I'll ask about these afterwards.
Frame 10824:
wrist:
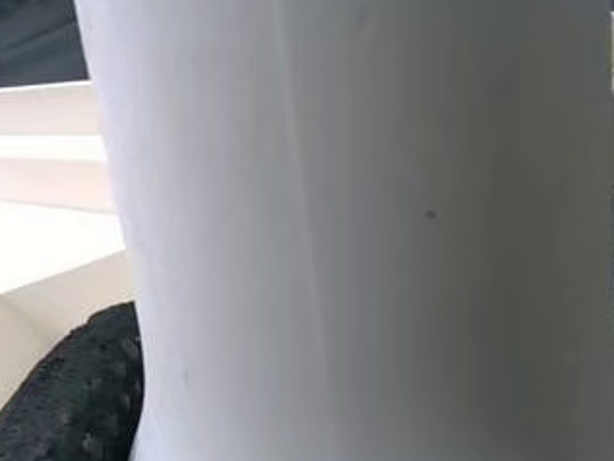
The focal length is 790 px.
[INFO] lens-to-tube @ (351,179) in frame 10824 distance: 5.7 centimetres.
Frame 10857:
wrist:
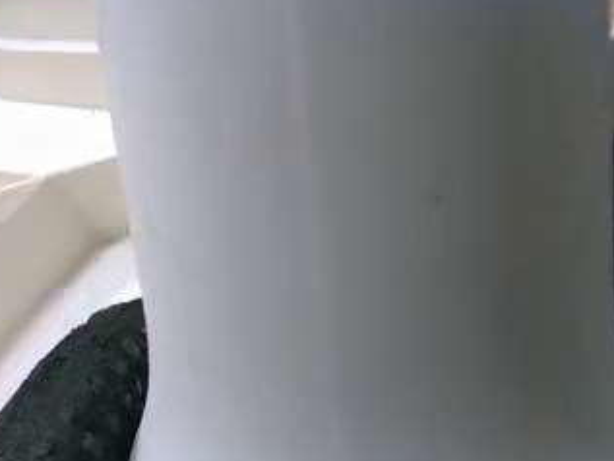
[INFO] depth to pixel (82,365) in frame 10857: 7.1 centimetres.
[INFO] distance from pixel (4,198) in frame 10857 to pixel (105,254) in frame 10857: 4.3 centimetres.
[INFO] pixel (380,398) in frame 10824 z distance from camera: 5.5 centimetres.
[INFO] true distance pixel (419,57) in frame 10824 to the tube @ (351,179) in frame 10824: 1.0 centimetres.
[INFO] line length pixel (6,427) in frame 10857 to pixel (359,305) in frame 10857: 3.3 centimetres.
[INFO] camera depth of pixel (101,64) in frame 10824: 6.5 centimetres.
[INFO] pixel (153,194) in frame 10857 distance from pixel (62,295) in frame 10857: 23.5 centimetres.
